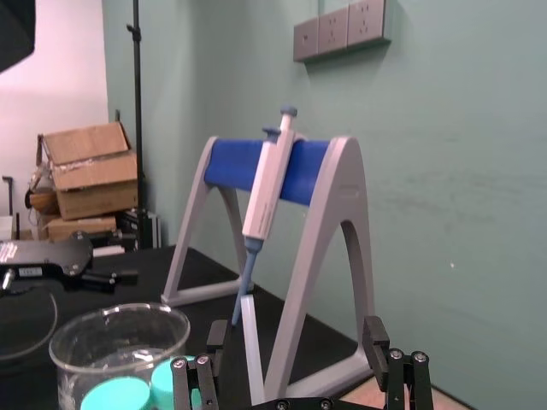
Input: Is point (x=272, y=71) nearer to the camera than point (x=473, y=126), or the other way round?
Output: point (x=473, y=126)
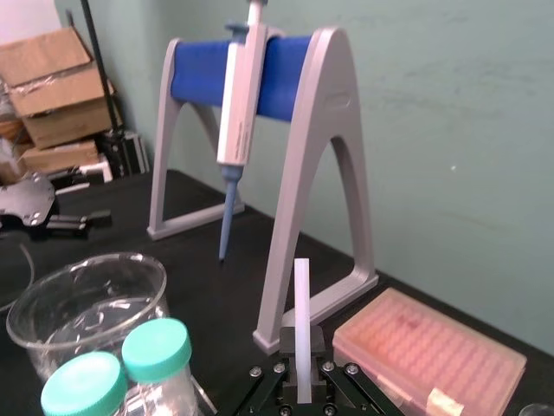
Input: Is point (x=408, y=75) nearer to the camera than point (x=272, y=116), or the other way round?
Output: point (x=272, y=116)
